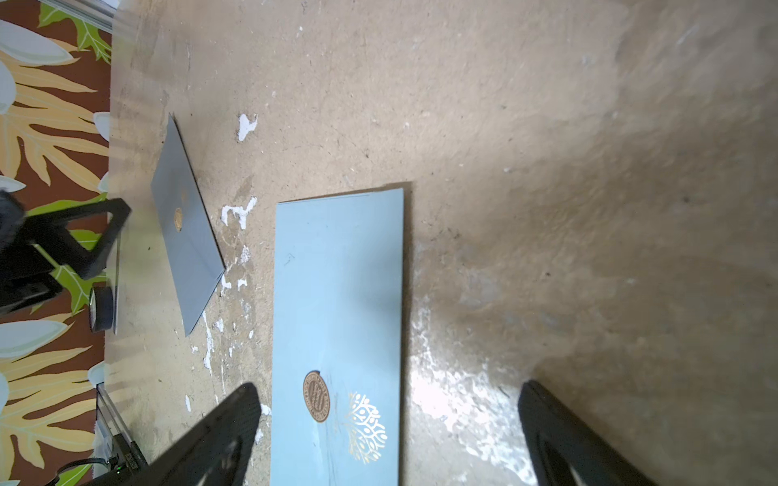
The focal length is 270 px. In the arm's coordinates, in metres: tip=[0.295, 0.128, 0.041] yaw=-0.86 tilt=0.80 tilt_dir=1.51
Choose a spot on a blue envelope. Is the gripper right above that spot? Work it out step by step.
Blue envelope: at (338, 235)
Going straight down, the gripper lands at: (433, 367)
Error right in the image ≈ -0.059 m
Error up in the image ≈ 0.057 m
Image right, in the arm's axes = (cos(yaw), sin(yaw)) = (cos(-0.86), sin(-0.86)) = (0.652, -0.758)
Image up, in the arm's axes = (-sin(yaw), cos(yaw)) = (0.758, 0.652)
Move = error right * image right + error up * image up = -0.059 * (0.652, -0.758) + 0.057 * (0.758, 0.652) = (0.005, 0.082) m
New position = tip + move = (0.295, 0.128) + (0.005, 0.082) = (0.300, 0.210) m
Distance to move = sqrt(0.005^2 + 0.082^2) = 0.082 m
Lined up (within 0.02 m)? 0.082 >= 0.02, so no
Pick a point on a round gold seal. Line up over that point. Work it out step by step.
Round gold seal: at (314, 387)
Going straight down, the gripper lands at: (433, 367)
Error right in the image ≈ -0.082 m
Error up in the image ≈ -0.029 m
Image right, in the arm's axes = (cos(yaw), sin(yaw)) = (cos(-0.86), sin(-0.86)) = (0.652, -0.758)
Image up, in the arm's axes = (-sin(yaw), cos(yaw)) = (0.758, 0.652)
Move = error right * image right + error up * image up = -0.082 * (0.652, -0.758) + (-0.029) * (0.758, 0.652) = (-0.075, 0.043) m
New position = tip + move = (0.295, 0.128) + (-0.075, 0.043) = (0.220, 0.171) m
Distance to move = sqrt((-0.075)^2 + 0.043^2) = 0.086 m
Lined up before the move (within 0.02 m)? 0.086 >= 0.02, so no
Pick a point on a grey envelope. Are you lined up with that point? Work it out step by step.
Grey envelope: at (193, 250)
Going straight down, the gripper lands at: (433, 367)
Error right in the image ≈ -0.277 m
Error up in the image ≈ 0.052 m
Image right, in the arm's axes = (cos(yaw), sin(yaw)) = (cos(-0.86), sin(-0.86)) = (0.652, -0.758)
Image up, in the arm's axes = (-sin(yaw), cos(yaw)) = (0.758, 0.652)
Move = error right * image right + error up * image up = -0.277 * (0.652, -0.758) + 0.052 * (0.758, 0.652) = (-0.141, 0.244) m
New position = tip + move = (0.295, 0.128) + (-0.141, 0.244) = (0.154, 0.372) m
Distance to move = sqrt((-0.141)^2 + 0.244^2) = 0.282 m
Lined up (within 0.02 m)? 0.282 >= 0.02, so no
